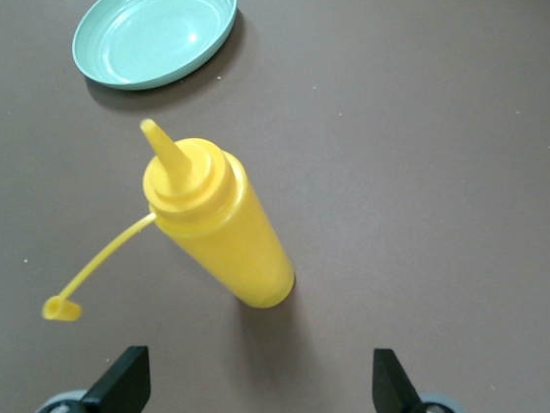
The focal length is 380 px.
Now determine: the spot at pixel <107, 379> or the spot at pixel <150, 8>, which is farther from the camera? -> The spot at pixel <150, 8>
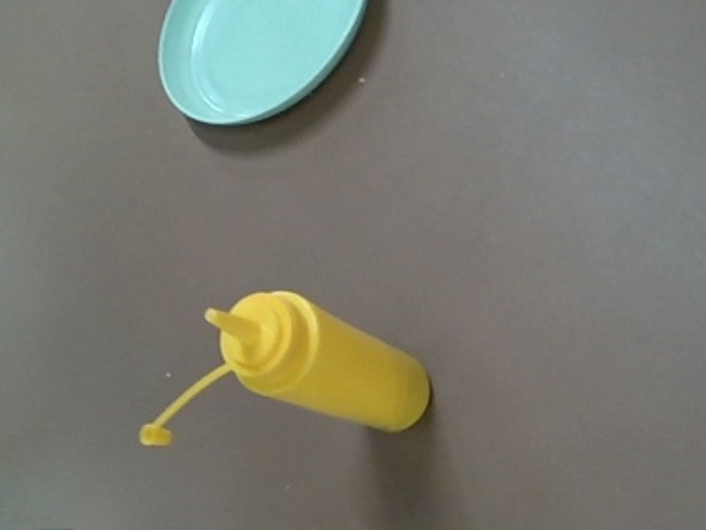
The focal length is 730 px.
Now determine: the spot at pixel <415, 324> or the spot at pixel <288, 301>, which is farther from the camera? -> The spot at pixel <415, 324>
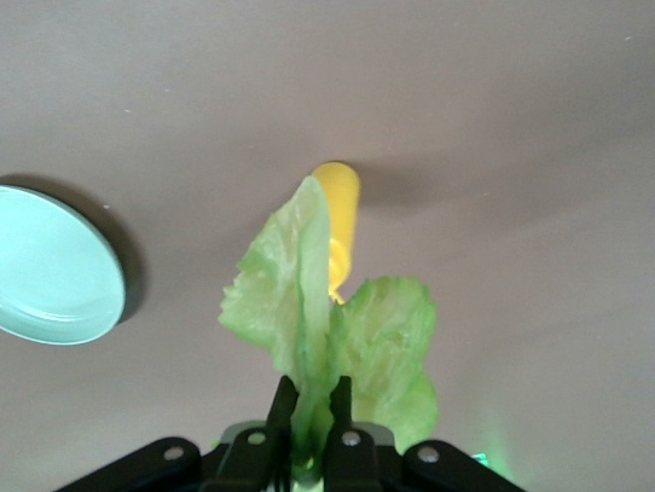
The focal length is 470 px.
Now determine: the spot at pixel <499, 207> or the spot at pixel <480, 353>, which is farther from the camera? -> The spot at pixel <480, 353>
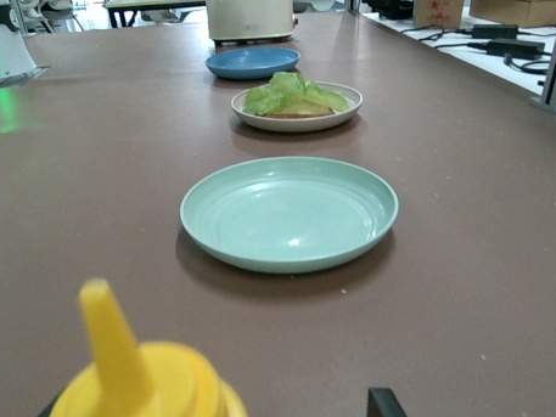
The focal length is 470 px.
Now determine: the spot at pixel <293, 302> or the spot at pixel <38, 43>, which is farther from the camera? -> The spot at pixel <38, 43>
